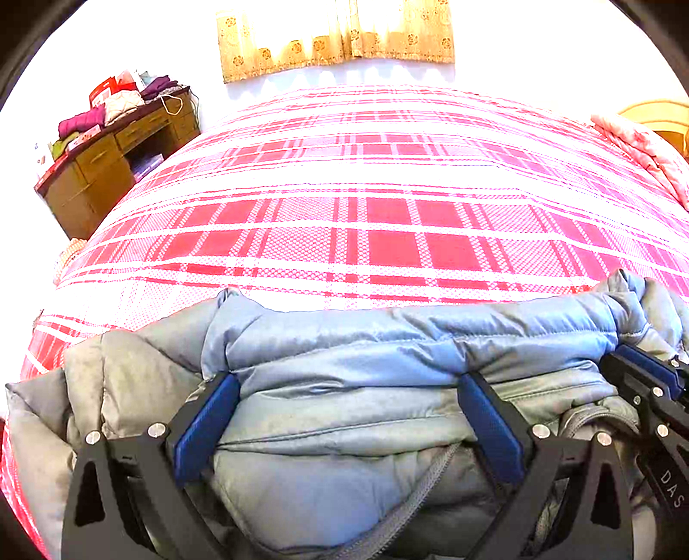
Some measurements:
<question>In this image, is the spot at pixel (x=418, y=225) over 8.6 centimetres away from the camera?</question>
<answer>Yes</answer>
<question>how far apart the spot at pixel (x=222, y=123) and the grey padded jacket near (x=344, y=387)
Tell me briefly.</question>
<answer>They're about 73.2 centimetres apart.</answer>
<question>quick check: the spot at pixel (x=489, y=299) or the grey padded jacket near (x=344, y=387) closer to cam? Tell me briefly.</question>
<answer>The nearer one is the grey padded jacket near (x=344, y=387).</answer>
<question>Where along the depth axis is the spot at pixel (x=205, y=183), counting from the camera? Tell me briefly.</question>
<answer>Depth: 25.7 centimetres.</answer>
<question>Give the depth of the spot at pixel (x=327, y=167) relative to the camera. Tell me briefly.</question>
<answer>The camera is 24.2 centimetres from the spot at pixel (x=327, y=167).</answer>
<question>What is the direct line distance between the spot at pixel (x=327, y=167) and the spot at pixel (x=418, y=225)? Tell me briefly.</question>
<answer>Roughly 12.6 centimetres in a straight line.</answer>
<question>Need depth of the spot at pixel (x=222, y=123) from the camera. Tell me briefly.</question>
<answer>It's roughly 53.2 centimetres from the lens.</answer>
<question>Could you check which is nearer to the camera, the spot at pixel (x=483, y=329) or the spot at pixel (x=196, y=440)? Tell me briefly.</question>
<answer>Looks like the spot at pixel (x=196, y=440).</answer>
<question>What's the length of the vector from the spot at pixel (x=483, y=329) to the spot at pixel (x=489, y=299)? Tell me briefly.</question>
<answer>Roughly 3.9 centimetres in a straight line.</answer>
